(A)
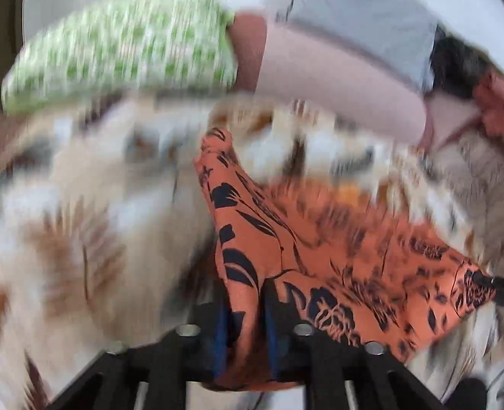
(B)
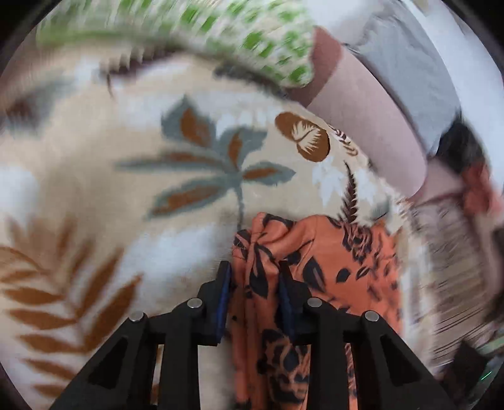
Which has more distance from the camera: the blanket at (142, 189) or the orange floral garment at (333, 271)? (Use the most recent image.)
the orange floral garment

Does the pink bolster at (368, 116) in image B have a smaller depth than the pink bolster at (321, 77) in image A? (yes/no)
yes

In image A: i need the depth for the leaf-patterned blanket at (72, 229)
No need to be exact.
20 centimetres

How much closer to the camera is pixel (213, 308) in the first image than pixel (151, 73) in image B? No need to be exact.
8 centimetres

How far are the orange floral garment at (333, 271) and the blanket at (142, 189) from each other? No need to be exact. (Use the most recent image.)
16 centimetres

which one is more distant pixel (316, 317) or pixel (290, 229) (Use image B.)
pixel (290, 229)

